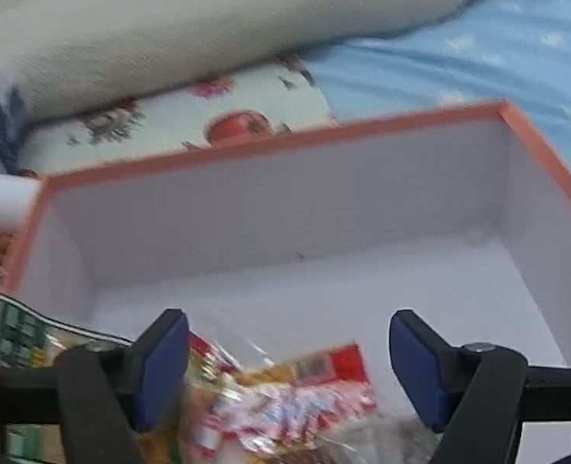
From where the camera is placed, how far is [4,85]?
524 mm

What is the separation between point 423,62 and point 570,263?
0.387m

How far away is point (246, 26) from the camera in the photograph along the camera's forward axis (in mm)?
652

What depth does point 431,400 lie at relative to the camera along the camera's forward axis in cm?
9.7

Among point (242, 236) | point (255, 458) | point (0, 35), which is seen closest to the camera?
point (255, 458)

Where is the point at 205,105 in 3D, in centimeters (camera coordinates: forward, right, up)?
(63.6, -9.1, 14.3)

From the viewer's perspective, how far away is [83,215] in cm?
39.9

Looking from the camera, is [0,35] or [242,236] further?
[0,35]

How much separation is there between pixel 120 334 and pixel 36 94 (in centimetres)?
36.0

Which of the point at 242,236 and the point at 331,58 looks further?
the point at 331,58

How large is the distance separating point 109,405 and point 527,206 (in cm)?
34.9

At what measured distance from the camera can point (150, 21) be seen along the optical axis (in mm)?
647

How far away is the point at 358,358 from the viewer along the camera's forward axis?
0.350 meters

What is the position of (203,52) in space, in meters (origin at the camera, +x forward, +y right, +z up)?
(0.654, -0.099, 0.213)

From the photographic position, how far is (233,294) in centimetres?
43.0

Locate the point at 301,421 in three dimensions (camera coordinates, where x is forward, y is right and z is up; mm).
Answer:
(333, 10, -115)

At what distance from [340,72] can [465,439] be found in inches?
24.29

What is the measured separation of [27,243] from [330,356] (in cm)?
20.5

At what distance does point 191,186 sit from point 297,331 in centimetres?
12.6

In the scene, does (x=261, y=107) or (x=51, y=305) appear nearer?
(x=51, y=305)

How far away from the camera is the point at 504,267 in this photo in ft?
1.344

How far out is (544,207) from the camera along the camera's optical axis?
337mm

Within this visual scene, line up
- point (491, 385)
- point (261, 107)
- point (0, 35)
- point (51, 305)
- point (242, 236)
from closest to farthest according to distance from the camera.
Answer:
point (491, 385), point (51, 305), point (242, 236), point (261, 107), point (0, 35)
